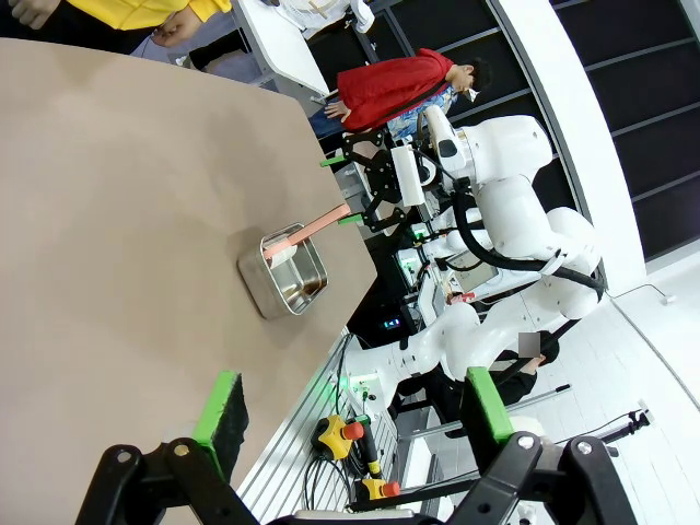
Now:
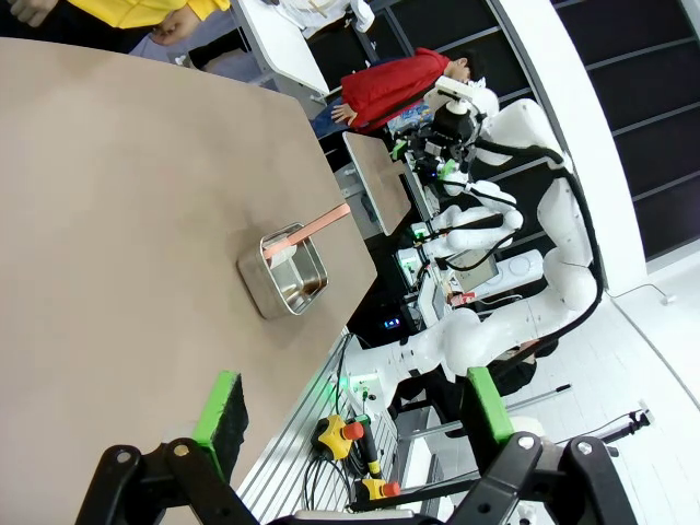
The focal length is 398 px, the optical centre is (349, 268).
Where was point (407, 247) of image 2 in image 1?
[407, 248]
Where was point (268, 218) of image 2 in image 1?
[268, 218]
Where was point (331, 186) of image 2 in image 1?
[332, 187]
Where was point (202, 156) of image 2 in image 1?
[203, 157]
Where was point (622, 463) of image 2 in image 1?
[622, 463]
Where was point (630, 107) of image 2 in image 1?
[631, 108]
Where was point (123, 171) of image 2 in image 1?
[124, 172]
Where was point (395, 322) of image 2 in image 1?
[395, 322]
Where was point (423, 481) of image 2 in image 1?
[423, 481]
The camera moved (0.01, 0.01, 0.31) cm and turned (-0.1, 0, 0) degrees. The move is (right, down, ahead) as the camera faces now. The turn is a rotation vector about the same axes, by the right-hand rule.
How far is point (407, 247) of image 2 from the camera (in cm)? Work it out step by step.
Same point in image 1: (407, 248)
Lens distortion: small
Without the rotation = (407, 248) rotated by (0.1, 0, 0) degrees = (407, 247)
Parallax in x = 407 - 407 = 0 px, too small to triangulate
Depth ≈ 232.2 cm
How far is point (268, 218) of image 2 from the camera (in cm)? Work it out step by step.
Same point in image 1: (268, 218)
Lens distortion: small
Without the rotation = (268, 218) rotated by (0.1, 0, 0) degrees = (268, 217)
Parallax in y = 217 - 218 = -1 px, too small to triangulate
Depth ≈ 71.6 cm
